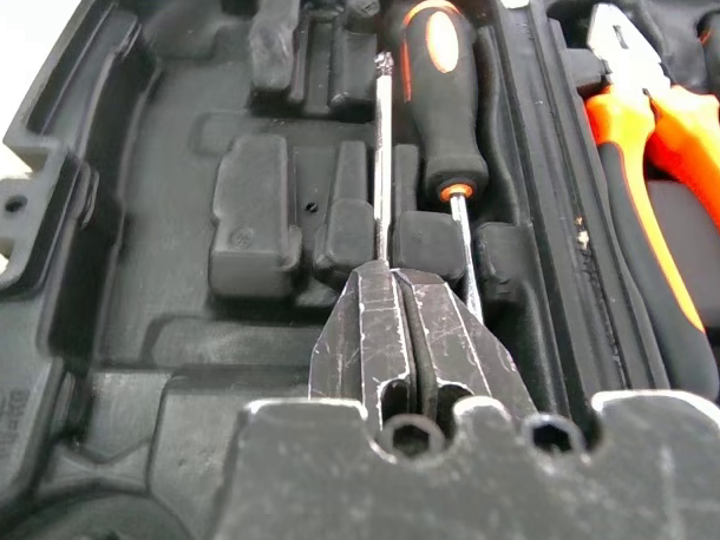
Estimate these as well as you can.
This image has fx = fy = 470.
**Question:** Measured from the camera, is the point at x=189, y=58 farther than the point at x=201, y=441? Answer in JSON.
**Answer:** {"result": true}

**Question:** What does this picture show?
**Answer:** A gripper's dark jaws hold a thin metal shaft over a black molded tool case containing a screwdriver and a pair of pliers.

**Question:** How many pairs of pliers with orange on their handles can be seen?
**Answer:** There is one pair of pliers.

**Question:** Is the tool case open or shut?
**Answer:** Open

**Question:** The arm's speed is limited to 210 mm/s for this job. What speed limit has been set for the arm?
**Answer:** 210 mm/s

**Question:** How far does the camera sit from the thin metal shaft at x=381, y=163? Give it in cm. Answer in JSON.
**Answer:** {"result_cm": 13.7}

